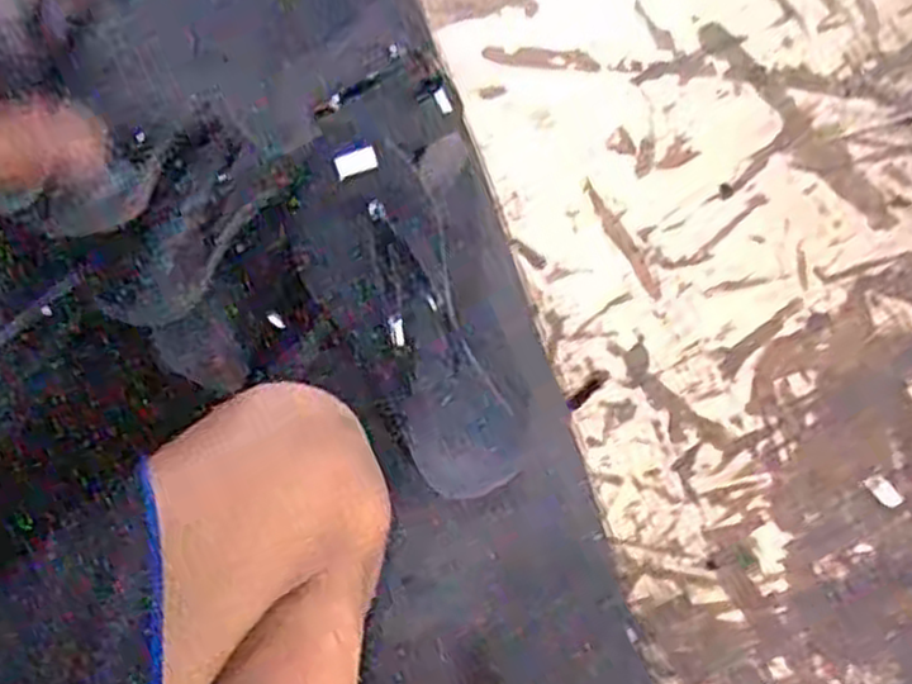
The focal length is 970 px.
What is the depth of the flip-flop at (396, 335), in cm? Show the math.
Edges: (368, 139), (455, 501)
Real size ≈ 23.1 cm
Size in pixels = √((455 - 368)² + (501 - 139)²) = 372 px
Depth = focal length · real size / size in pixels = 970 · 23.1 / 372 = 60.2 cm
